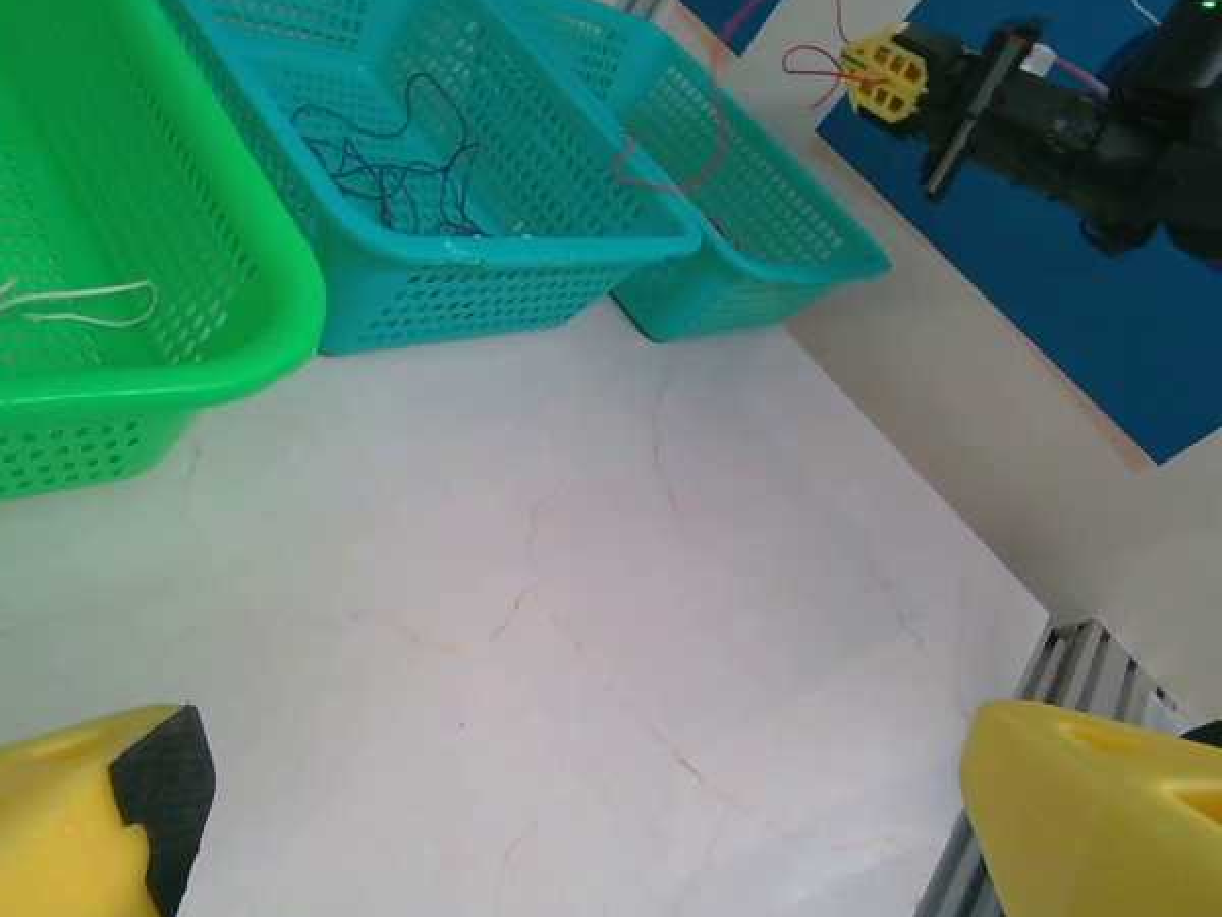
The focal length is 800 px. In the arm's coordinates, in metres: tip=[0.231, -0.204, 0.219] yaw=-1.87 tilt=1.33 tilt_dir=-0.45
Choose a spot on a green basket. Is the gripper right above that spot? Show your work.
Green basket: at (119, 176)
Going straight down, the gripper lands: below the picture
Gap right in the picture: about -0.147 m
Gap up in the picture: about 0.295 m
Picture right, in the arm's axes = (cos(yaw), sin(yaw)) = (cos(-1.87), sin(-1.87)) = (-0.295, -0.956)
Picture up, in the arm's axes = (-sin(yaw), cos(yaw)) = (0.956, -0.295)
Move = gap right * picture right + gap up * picture up = -0.147 * (-0.295, -0.956) + 0.295 * (0.956, -0.295) = (0.325, 0.054) m
Goal = tip + move = (0.231, -0.204) + (0.325, 0.054) = (0.556, -0.150) m
Length of the move = sqrt(0.325^2 + 0.054^2) = 0.329 m
Lined up (within 0.02 m)? 0.329 >= 0.02, so no
